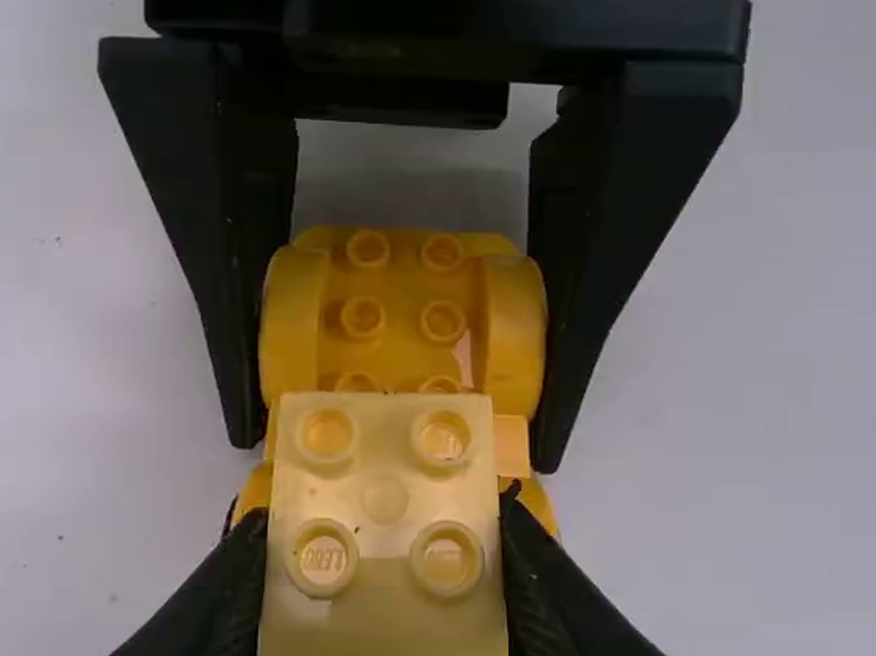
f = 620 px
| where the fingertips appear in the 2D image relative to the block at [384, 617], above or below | above |
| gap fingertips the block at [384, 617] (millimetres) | 16 |
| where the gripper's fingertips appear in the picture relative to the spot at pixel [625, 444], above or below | below |
